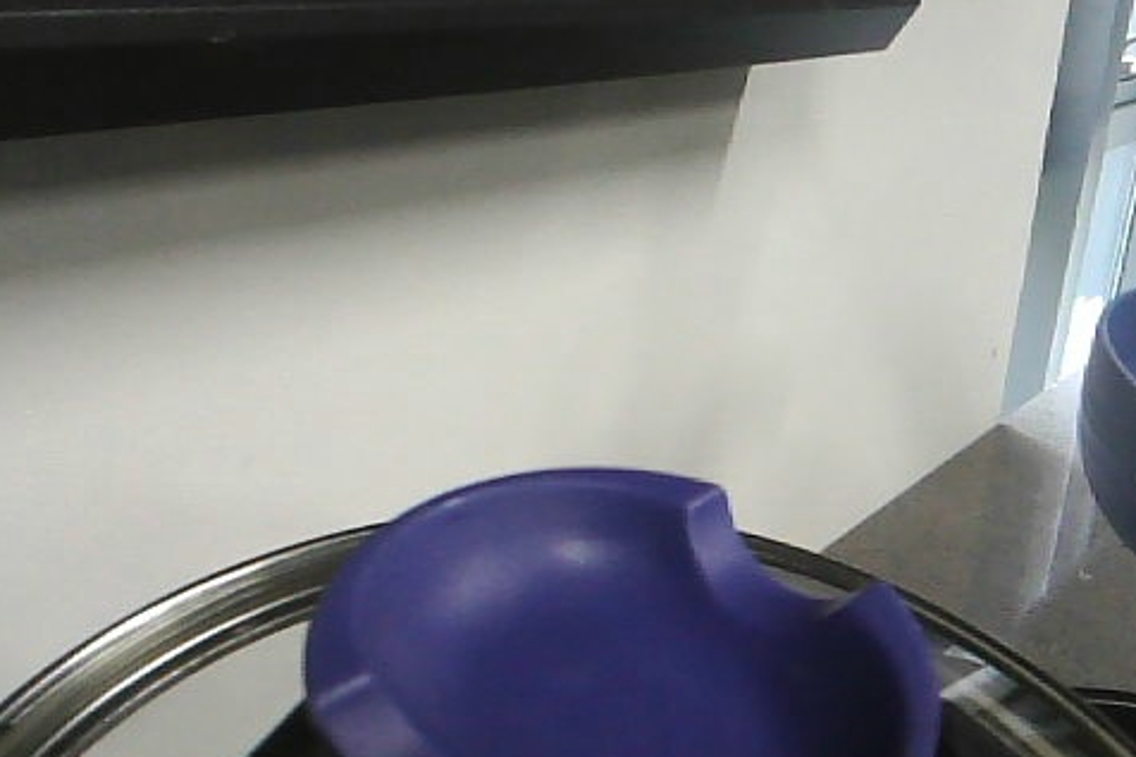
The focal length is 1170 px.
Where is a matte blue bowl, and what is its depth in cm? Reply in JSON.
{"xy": [624, 731], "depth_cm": 11.8}
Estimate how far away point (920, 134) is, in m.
0.642
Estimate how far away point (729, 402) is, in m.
0.563
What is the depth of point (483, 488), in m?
0.137
